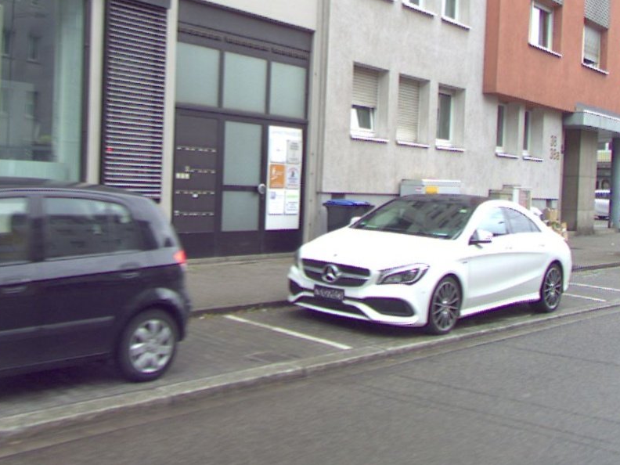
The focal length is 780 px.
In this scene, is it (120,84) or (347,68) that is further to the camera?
(347,68)

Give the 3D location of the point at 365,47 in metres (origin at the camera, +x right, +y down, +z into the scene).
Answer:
(1.03, -3.44, 15.25)

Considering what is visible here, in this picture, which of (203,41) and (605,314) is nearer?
(605,314)

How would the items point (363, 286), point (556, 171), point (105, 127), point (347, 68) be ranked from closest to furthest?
point (363, 286) → point (105, 127) → point (347, 68) → point (556, 171)

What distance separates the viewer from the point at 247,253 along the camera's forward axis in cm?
1317

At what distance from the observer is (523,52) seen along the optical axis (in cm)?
2030

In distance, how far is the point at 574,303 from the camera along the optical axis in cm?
1140

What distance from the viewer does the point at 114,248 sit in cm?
560

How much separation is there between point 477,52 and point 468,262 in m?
11.3

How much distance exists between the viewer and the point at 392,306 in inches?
323

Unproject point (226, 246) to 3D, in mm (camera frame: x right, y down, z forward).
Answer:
(-1376, 237, 12736)

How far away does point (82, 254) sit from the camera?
5.55 meters

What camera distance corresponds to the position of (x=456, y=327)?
8.94 m

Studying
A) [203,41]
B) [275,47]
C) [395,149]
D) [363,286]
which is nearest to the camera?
[363,286]

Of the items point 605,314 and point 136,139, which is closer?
point 605,314

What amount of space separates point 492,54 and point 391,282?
12.6m

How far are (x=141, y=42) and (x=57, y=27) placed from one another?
1.45 meters

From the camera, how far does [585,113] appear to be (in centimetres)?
2356

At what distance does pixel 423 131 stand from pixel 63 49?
934 cm

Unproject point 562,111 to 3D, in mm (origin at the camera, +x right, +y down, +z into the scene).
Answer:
(7034, -3331, 23469)

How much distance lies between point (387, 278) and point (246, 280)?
2.91m

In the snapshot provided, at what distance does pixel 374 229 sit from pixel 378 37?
24.2ft

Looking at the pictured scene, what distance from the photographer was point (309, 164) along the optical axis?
566 inches
